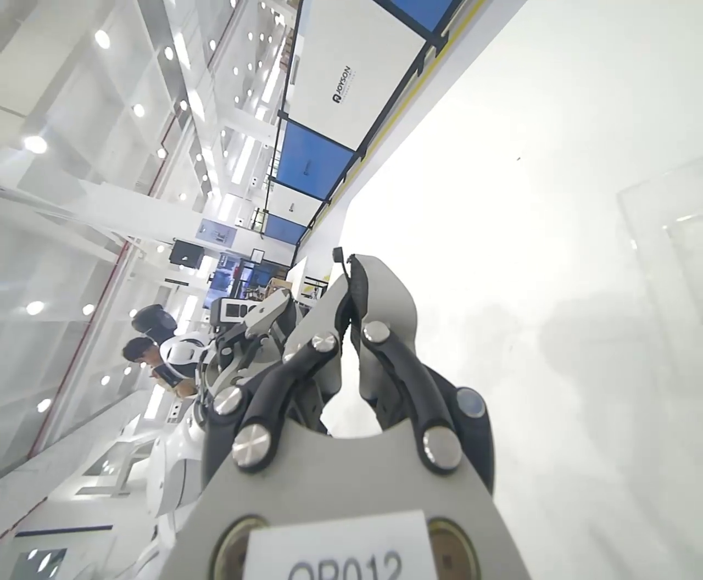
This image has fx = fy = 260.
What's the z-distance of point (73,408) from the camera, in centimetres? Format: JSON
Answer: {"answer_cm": 466.6}
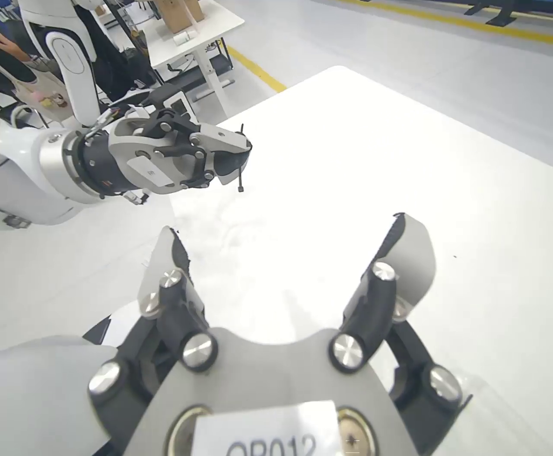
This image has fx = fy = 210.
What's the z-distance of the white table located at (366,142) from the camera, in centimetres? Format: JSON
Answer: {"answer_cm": 39.7}
